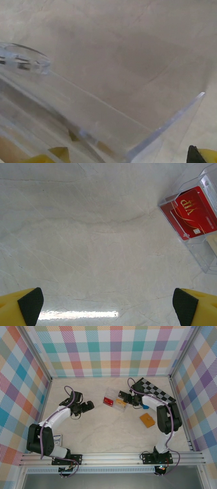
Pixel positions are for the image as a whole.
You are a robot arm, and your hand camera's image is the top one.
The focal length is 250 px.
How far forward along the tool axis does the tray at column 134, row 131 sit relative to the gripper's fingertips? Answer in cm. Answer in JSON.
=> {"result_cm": 5}
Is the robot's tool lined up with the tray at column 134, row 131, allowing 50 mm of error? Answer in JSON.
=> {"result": true}
